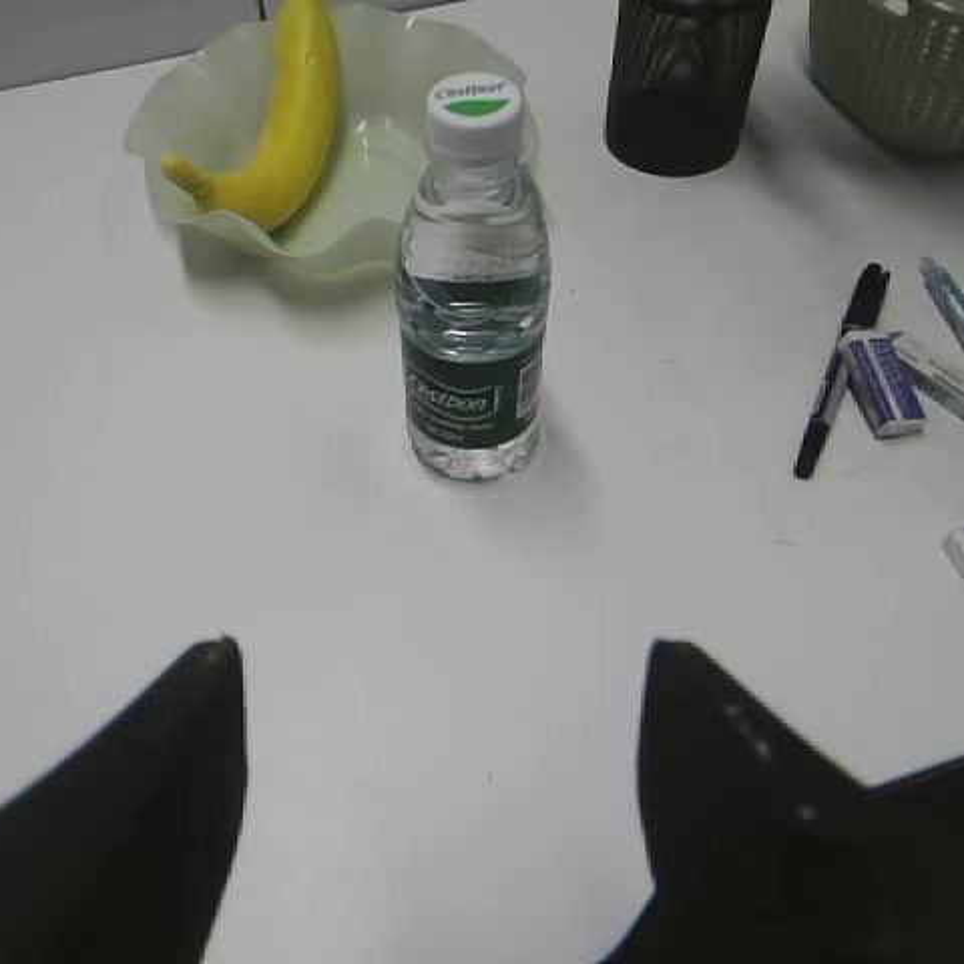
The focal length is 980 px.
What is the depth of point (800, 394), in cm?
45.3
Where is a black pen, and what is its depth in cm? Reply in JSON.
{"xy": [870, 290], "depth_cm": 47.9}
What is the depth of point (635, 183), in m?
0.553
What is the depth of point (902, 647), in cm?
37.5
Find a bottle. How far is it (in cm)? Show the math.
Location: (472, 286)
Edges: (398, 277), (549, 277)
Size in pixels = 549 - 398 = 151 px
True size ~ 5.5 cm
Depth = focal length * true size / size in pixels = 980 * 5.5 / 151 = 35.7 cm
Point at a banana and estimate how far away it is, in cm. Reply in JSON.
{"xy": [264, 191], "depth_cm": 50.7}
